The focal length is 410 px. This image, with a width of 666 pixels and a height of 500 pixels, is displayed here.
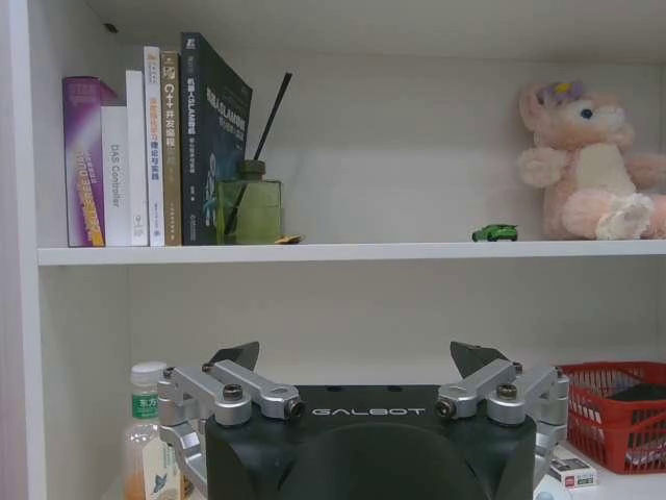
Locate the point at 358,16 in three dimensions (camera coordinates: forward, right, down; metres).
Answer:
(0.580, 0.035, -0.342)

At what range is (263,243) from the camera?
567mm

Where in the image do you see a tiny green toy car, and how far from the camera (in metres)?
(494, 232), 0.560 metres

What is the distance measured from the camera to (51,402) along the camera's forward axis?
0.449 m

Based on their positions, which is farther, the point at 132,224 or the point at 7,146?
the point at 7,146

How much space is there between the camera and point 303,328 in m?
0.704

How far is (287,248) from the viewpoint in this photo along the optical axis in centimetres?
45.4

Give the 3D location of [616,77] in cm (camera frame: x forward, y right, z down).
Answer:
(74.4, 51.9, -32.7)

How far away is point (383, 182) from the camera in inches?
27.91

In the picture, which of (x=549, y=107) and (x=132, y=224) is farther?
(x=549, y=107)

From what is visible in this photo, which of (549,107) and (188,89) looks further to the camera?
(549,107)

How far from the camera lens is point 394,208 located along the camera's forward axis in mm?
713

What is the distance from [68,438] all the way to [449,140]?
707 millimetres

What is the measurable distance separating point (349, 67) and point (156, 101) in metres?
0.343

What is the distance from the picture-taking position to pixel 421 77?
2.320 ft

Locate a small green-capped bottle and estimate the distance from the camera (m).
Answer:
(147, 432), 0.466 m

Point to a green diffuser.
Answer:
(251,208)

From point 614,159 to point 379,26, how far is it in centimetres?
41.5

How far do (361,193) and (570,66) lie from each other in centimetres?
45.0

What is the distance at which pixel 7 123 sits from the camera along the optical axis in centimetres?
64.9
